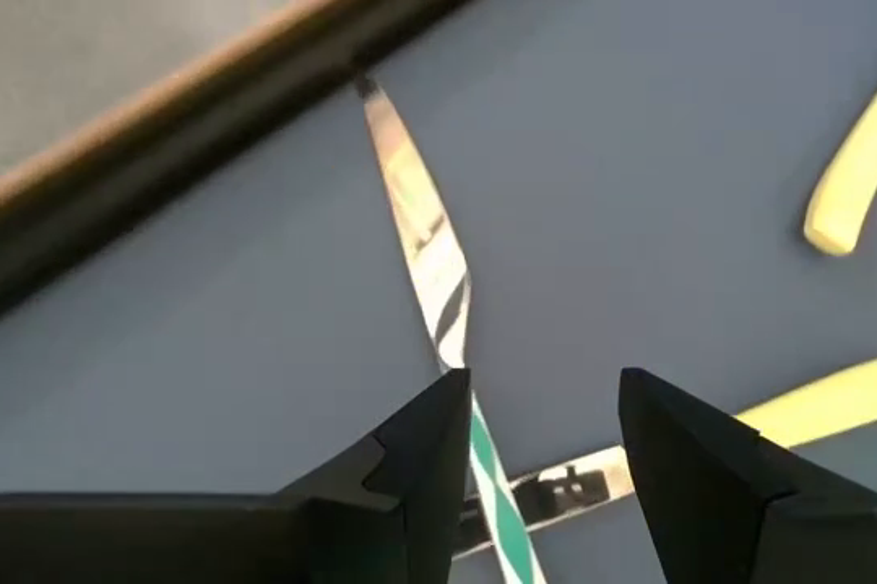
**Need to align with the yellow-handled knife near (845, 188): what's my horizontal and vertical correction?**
Right by 4.9 inches, up by 1.0 inches.

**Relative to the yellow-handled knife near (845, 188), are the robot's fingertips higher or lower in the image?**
Lower.

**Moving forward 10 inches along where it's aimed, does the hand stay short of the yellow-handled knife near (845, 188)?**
No.

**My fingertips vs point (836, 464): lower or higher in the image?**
Higher.

